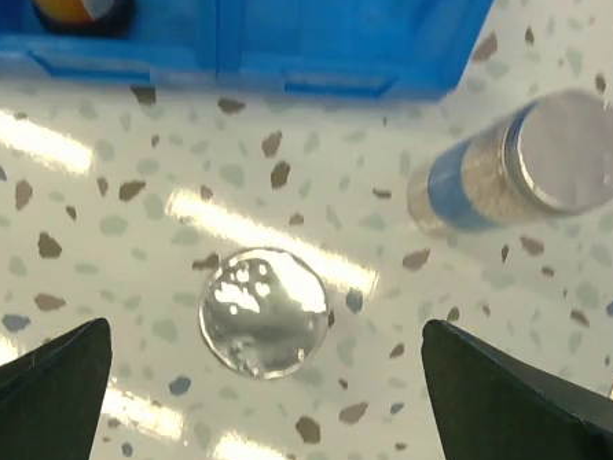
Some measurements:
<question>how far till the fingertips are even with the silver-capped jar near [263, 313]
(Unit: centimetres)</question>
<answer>Approximately 5.2 centimetres</answer>
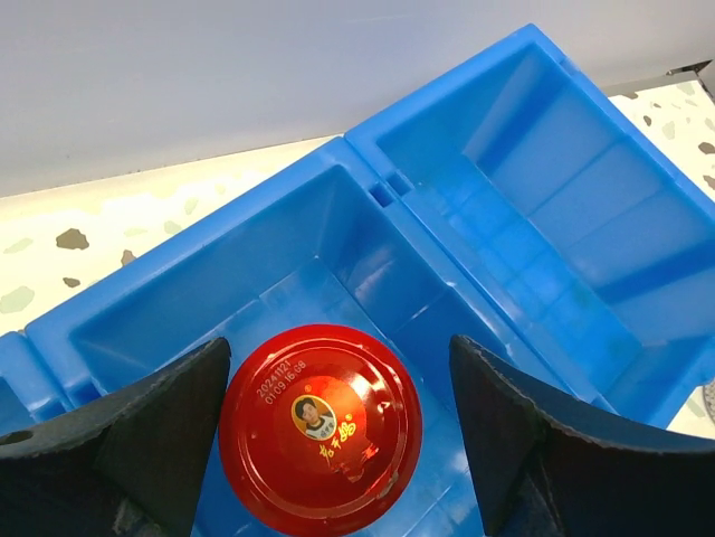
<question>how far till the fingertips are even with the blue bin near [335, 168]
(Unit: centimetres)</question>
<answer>Approximately 9.2 centimetres</answer>
